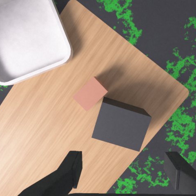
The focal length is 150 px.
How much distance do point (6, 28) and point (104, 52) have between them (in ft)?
0.554

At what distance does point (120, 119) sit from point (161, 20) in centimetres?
17.8

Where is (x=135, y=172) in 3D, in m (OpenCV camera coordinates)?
(0.073, 0.146, 0.294)

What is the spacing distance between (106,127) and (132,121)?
0.127 ft

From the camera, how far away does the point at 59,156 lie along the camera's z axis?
30.0 centimetres

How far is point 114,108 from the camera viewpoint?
0.721 ft

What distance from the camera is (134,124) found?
221 mm

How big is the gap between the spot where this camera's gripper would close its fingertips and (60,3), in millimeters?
260

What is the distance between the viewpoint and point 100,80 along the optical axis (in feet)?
0.893

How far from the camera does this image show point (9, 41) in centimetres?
27.1

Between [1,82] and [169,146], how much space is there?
319 mm

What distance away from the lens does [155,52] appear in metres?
0.258

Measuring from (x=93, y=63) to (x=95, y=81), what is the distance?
4.7 centimetres

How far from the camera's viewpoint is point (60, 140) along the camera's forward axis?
29.5 cm

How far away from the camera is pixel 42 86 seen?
0.925ft

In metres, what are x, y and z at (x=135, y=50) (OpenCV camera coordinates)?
(0.065, -0.081, 0.260)

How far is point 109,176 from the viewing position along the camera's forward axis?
299 mm

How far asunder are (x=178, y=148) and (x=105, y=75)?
19.4cm

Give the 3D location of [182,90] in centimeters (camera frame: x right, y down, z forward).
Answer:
(15.0, -1.3, 26.4)
